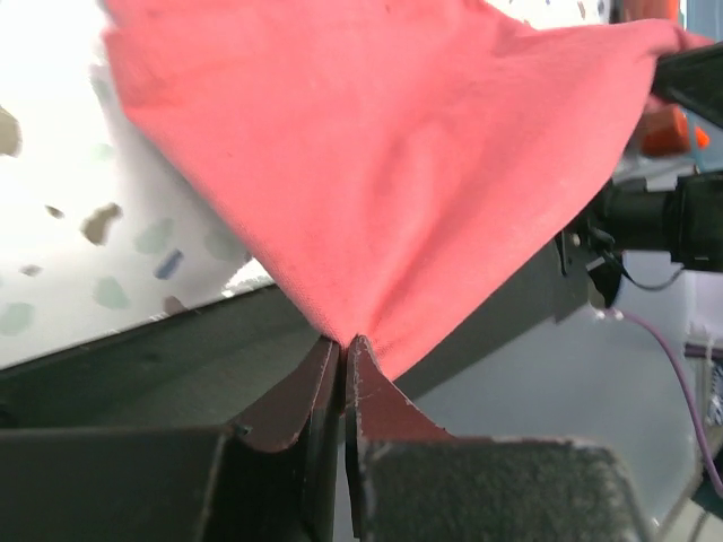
Compare the depth of the point at x=180, y=395 and the point at x=627, y=391. Which is farther? Answer in JSON. Answer: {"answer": "point at x=627, y=391"}
Q: distance between the point at x=127, y=333 and the point at x=627, y=391, in m? A rough figure will do. Answer in JSON. Answer: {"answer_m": 0.57}
Camera-to-point at x=523, y=57 range, in m? A rough figure will do. Answer in JSON. Answer: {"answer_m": 0.25}
Which is farther away in this picture, the point at x=289, y=384 or the point at x=323, y=88? Answer in JSON. Answer: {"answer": "point at x=323, y=88"}
distance the point at x=289, y=384 and the point at x=180, y=395
In m, please. A rough figure will do. Answer in JSON. Answer: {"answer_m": 0.14}
Estimate the camera's range to the point at x=127, y=333. In m, please. A rough figure will do. Answer in JSON. Answer: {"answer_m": 0.20}
What's the distance between the point at x=523, y=57 and the point at x=641, y=31, in m? A rough figure will do. Answer in JSON. Answer: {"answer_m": 0.06}
Let me know the depth of the point at x=641, y=31. In m, please. A rough figure will do. Answer in JSON. Answer: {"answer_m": 0.21}
